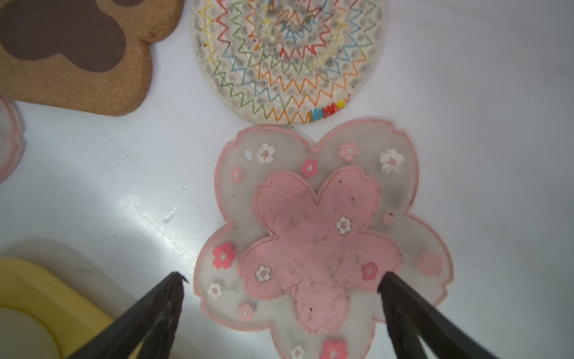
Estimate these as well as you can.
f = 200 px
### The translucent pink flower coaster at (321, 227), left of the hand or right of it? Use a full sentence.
To bring the tool in line with the translucent pink flower coaster at (321, 227), nudge it right.

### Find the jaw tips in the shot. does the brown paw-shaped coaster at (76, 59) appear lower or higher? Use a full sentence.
The brown paw-shaped coaster at (76, 59) is higher in the shot.

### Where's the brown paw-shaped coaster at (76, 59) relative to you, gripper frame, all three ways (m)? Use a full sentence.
To land the fingertips on the brown paw-shaped coaster at (76, 59), translate the gripper 0.109 m left, 0.089 m up and 0.062 m forward.

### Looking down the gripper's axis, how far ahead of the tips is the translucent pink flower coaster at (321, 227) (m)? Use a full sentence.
The along-axis distance from the fingertips to the translucent pink flower coaster at (321, 227) works out to 0.033 m.

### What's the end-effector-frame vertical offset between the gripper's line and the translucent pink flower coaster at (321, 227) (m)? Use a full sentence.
To line the gripper up with the translucent pink flower coaster at (321, 227) in its own frame, it must move 0.003 m up.

